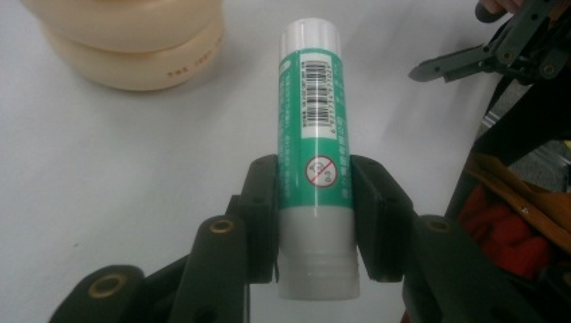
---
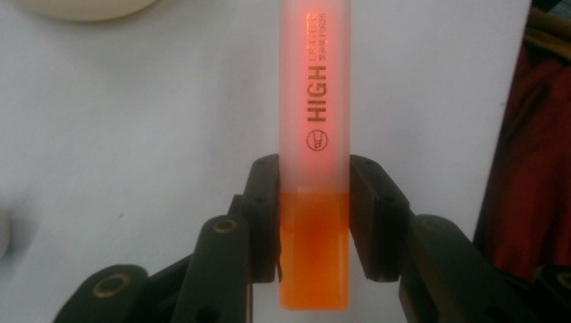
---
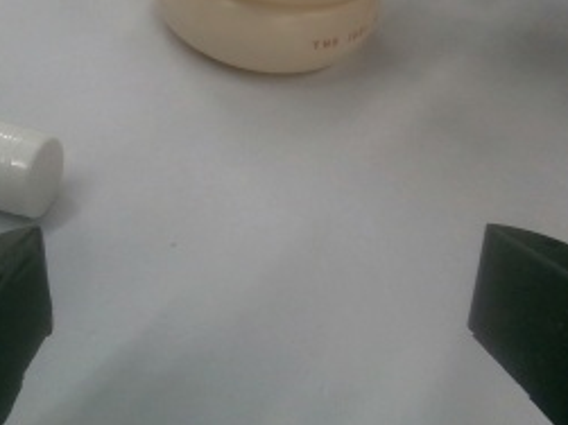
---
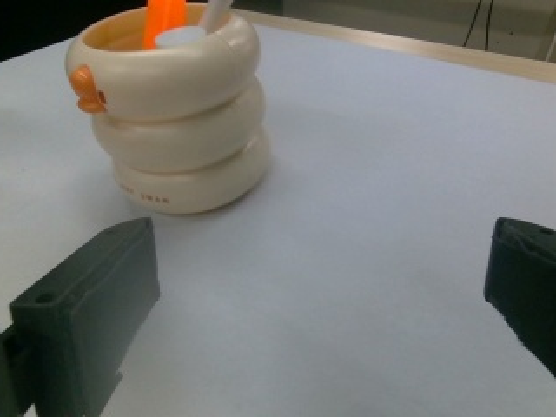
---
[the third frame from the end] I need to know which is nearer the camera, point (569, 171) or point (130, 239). Point (130, 239).
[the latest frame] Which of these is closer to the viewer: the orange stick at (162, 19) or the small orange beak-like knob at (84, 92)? The small orange beak-like knob.
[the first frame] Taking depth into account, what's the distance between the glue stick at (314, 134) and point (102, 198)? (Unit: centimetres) 12.4cm.
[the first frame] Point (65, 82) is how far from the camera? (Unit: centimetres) 17.1cm.
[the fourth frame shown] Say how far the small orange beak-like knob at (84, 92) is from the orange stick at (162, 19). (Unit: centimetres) 6.9cm.
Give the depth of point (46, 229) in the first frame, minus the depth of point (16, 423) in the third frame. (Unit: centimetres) 3.2cm.
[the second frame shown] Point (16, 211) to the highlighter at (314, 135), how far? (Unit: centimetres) 12.8cm.
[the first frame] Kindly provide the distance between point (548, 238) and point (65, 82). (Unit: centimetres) 38.0cm.
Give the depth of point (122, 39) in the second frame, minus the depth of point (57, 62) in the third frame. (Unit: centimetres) -5.0cm.
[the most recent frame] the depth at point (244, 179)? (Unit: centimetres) 22.6cm.
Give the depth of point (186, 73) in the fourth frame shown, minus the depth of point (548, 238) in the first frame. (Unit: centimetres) -7.4cm.
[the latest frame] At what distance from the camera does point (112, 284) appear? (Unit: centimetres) 7.3cm.
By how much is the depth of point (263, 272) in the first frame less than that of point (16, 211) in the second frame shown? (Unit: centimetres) 4.7cm.
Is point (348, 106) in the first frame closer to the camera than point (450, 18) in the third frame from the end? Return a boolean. False
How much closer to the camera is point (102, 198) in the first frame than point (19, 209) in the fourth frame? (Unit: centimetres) 9.9cm.
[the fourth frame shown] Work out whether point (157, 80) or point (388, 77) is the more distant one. Point (388, 77).
